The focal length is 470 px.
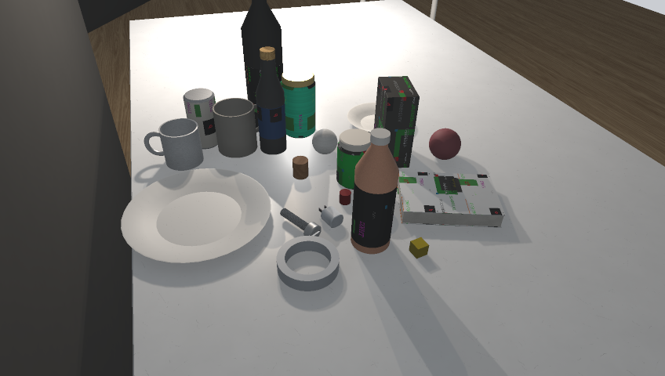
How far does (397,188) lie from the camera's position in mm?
954

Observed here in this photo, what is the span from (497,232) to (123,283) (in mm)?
1185

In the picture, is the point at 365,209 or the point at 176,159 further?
the point at 176,159

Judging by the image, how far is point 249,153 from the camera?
1.04 meters

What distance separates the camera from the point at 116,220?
1583 millimetres

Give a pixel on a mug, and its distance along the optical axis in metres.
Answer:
(178, 147), 0.954 metres

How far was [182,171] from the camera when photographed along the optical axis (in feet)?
3.11

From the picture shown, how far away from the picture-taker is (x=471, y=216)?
33.65 inches

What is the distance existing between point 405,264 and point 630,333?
1.119ft

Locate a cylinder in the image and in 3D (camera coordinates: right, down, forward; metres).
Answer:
[300,167], at (-0.065, -0.042, 0.953)

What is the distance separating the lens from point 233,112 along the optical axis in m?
1.06

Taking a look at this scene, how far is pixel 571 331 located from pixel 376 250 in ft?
1.04

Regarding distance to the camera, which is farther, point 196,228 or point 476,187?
point 476,187

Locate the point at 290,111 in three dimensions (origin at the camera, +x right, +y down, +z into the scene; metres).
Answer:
(-0.095, -0.173, 1.056)

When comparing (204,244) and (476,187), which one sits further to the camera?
(476,187)

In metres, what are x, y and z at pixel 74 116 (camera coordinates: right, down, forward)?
(-0.703, -0.196, 1.273)

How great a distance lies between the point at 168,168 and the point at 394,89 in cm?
50.1

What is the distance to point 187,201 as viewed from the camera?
90.0 cm

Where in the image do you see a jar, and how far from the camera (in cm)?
[350,154], 89.3 cm

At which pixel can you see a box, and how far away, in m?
[397, 115], 0.933 m

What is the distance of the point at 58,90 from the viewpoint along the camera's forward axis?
1.15 meters
